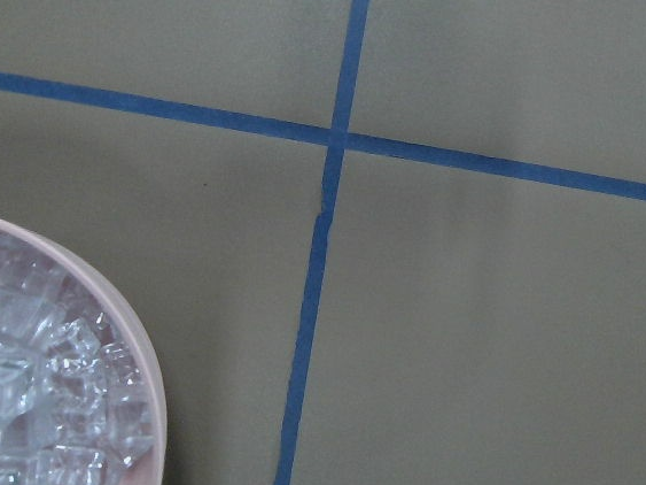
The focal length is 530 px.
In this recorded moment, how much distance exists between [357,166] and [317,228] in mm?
44

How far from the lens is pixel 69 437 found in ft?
0.854

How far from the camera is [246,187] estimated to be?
310 millimetres

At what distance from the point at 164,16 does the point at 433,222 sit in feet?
0.641

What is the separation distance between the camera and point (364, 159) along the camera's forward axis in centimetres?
31.2

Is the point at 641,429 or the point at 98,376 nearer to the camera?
the point at 98,376

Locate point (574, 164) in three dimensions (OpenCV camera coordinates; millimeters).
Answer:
(152, -47, 316)

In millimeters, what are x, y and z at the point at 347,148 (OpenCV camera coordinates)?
(14, -55, 311)

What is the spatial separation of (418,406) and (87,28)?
29.2 centimetres

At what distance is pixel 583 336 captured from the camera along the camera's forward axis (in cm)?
32.0

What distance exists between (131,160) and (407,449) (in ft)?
0.775

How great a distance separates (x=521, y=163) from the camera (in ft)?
1.033

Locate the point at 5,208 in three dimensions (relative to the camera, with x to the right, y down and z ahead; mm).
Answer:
(-180, -19, 306)

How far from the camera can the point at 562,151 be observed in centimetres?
31.6

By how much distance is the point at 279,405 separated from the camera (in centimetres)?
31.7

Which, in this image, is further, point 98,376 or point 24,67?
point 24,67

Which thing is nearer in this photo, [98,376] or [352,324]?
[98,376]

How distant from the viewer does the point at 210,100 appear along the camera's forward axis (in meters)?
0.308

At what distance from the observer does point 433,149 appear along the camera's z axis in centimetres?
31.3

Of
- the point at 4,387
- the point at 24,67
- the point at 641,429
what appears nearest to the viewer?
the point at 4,387

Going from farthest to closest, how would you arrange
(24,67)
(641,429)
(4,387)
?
(641,429)
(24,67)
(4,387)

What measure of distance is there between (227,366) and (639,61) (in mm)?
308
